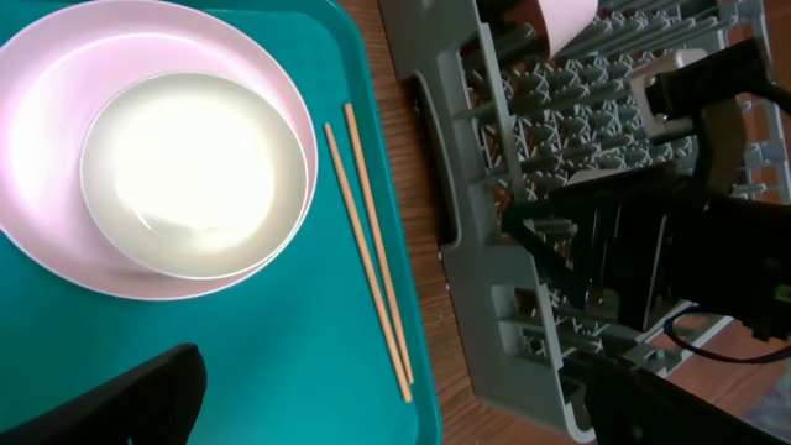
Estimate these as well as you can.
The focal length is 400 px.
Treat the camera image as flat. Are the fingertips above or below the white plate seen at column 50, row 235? The fingertips appear below the white plate seen at column 50, row 235 in the camera image.
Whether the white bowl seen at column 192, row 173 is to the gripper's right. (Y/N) N
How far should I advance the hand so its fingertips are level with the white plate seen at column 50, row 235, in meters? Roughly 0.126 meters.
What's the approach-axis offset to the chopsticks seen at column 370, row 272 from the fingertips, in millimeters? 203 millimeters ahead.
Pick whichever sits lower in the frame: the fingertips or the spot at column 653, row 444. The spot at column 653, row 444 is lower in the frame.
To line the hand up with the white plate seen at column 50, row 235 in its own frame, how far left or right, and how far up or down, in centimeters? The gripper should go 19.4 centimeters left and 3.2 centimeters down.
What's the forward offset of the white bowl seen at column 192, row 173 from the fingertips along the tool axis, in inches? Around 7.1 inches forward.
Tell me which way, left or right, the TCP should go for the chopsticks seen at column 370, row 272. Hmm, left.
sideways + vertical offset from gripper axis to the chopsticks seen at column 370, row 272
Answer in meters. In the tool frame, pointing the fingers straight at the chopsticks seen at column 370, row 272 calls for a shift of 0.021 meters left and 0.106 meters down.
